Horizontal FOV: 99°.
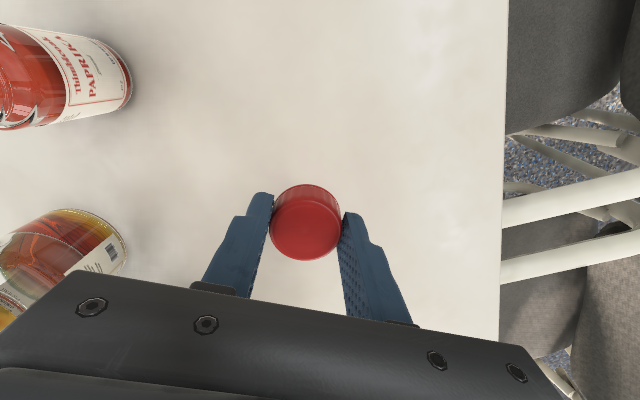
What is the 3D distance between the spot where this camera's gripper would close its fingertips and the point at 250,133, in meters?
0.085

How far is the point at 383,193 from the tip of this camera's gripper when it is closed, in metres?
0.092

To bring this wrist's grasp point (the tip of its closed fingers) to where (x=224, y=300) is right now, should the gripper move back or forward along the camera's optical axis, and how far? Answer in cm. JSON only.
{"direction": "back", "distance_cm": 9.2}

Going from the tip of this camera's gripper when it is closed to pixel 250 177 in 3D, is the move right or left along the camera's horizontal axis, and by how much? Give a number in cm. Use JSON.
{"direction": "left", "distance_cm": 4.6}

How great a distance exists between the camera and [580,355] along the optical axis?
60.1 cm

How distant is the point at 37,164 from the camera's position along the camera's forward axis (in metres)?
0.201

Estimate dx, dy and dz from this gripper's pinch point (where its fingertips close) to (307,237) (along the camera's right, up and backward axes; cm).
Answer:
(0.1, -0.9, 1.1)

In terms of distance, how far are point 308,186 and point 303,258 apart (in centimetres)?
3.9

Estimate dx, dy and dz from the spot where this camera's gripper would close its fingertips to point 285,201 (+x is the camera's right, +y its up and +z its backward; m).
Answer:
(-0.009, 0.009, 0.017)

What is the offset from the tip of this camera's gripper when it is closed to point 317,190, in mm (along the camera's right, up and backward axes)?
(6, 15, 9)

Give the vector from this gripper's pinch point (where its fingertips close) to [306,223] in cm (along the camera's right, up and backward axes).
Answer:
(0.1, -0.2, 1.4)

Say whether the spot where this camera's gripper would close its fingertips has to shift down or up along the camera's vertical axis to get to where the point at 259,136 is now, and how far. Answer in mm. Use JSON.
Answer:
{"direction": "up", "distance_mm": 56}

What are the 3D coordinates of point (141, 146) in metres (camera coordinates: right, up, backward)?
(-0.129, 0.039, -0.198)

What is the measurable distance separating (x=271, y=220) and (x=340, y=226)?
0.115ft

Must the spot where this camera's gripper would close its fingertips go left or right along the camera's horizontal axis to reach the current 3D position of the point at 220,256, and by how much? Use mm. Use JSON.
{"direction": "left", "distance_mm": 25}

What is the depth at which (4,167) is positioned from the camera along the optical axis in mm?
201

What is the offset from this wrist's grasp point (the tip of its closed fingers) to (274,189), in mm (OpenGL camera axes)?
(-28, 18, -64)

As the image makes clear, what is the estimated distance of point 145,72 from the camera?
0.584ft

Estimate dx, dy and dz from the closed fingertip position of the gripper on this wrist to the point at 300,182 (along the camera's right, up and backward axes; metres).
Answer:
(-0.008, 0.024, -0.062)

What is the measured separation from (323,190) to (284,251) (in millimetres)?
38
